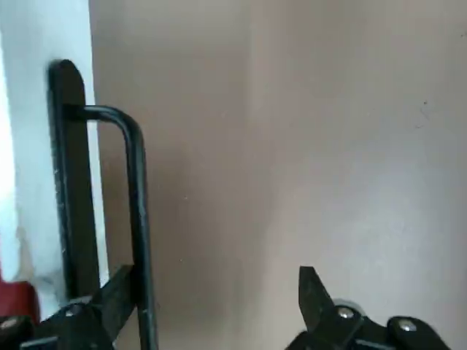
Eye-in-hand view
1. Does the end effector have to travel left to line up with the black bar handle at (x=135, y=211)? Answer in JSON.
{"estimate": true}
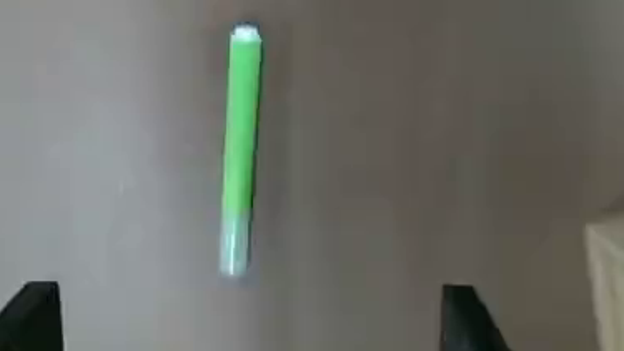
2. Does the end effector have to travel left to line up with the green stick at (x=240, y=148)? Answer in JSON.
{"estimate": true}
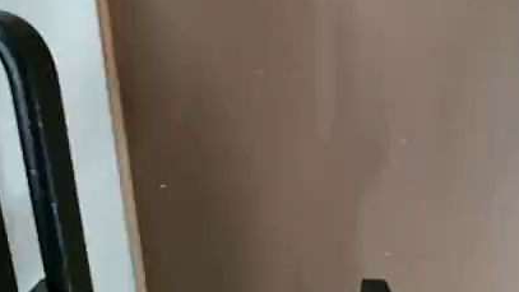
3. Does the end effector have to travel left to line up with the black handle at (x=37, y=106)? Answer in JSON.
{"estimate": true}
